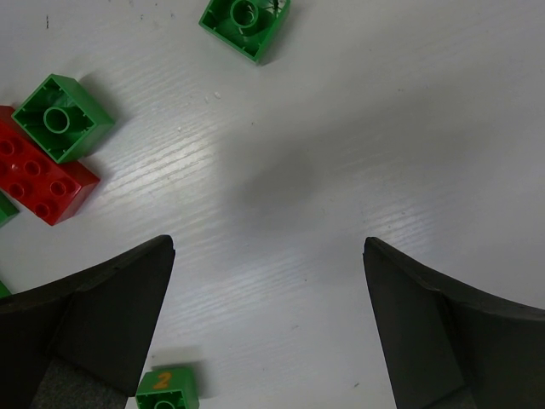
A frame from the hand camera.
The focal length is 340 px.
Prompt: To centre the red long lego at pixel <54, 189> in the photo, should the red long lego at pixel <54, 189> be slid left or right, as seen from the camera?
Response: Right.

Prompt: If objects in the photo were listed from top to bottom, which of the dark green lego at pixel <169, 388> or the green brick at pixel <61, 117> would come later?
Response: The dark green lego.

Prompt: If the dark green lego at pixel <169, 388> were mistakenly moved to exactly where the red long lego at pixel <54, 189> is, would it shift to the right or left?
Response: Left.

